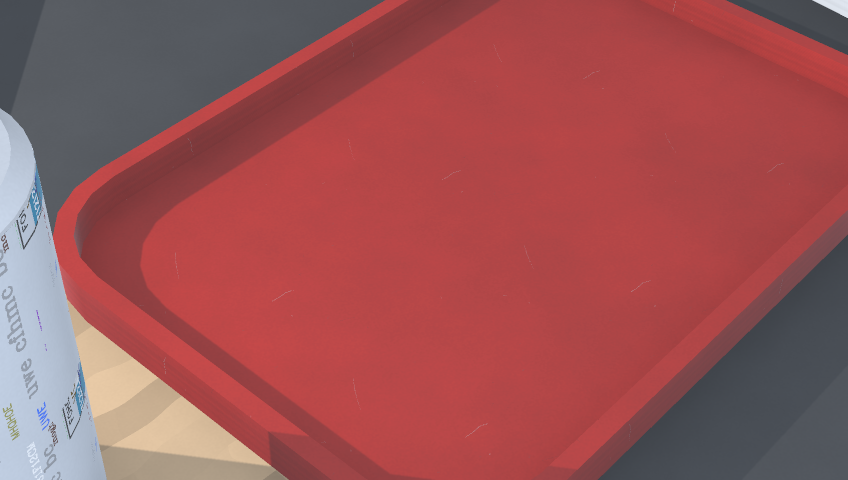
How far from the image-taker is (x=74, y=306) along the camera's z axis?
422 millimetres

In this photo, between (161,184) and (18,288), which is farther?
(161,184)

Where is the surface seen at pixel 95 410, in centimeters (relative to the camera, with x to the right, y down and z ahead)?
(-9.1, 4.7, 39.4)

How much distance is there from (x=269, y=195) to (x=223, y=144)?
3.1 centimetres

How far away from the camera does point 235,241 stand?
44.0cm

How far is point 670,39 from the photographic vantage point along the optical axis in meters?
0.524

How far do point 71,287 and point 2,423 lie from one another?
122mm

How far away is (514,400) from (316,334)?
6.1 centimetres

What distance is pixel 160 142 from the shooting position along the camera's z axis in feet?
1.500

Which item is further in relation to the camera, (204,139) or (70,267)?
(204,139)

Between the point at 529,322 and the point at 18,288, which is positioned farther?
the point at 529,322

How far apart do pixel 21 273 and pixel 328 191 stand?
0.183m

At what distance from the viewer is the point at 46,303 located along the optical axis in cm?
29.7

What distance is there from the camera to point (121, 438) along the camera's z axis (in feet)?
1.268

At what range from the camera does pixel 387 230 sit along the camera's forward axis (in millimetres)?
445

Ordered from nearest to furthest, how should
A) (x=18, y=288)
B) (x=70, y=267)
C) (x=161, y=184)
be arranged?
(x=18, y=288)
(x=70, y=267)
(x=161, y=184)

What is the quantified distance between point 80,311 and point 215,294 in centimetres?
4.0

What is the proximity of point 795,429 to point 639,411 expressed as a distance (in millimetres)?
49

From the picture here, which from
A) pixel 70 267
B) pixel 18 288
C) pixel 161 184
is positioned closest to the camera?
pixel 18 288

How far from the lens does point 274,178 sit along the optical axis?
0.463 meters

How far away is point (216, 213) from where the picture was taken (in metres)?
0.450

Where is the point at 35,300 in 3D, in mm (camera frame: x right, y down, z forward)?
(-80, 12, 291)

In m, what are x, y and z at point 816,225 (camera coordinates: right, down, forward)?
(0.120, -0.004, 0.432)
